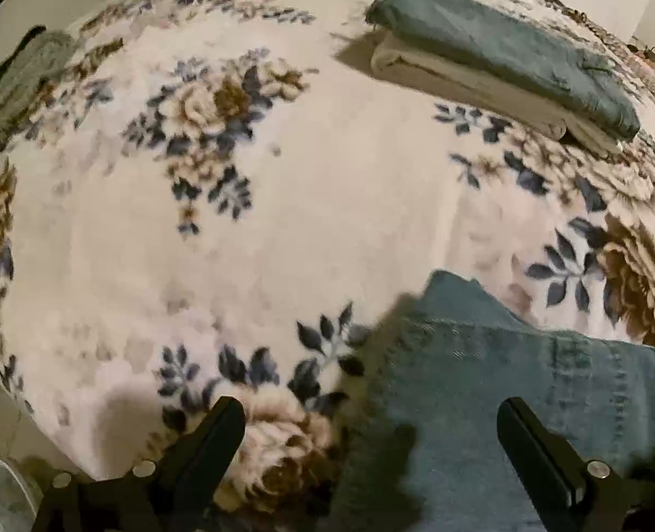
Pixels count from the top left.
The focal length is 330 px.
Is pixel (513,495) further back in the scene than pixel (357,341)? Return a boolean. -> false
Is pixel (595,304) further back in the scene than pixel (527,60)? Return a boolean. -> false
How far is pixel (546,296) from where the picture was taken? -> 203mm
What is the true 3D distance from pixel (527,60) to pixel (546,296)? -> 230mm
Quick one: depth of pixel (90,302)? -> 202mm
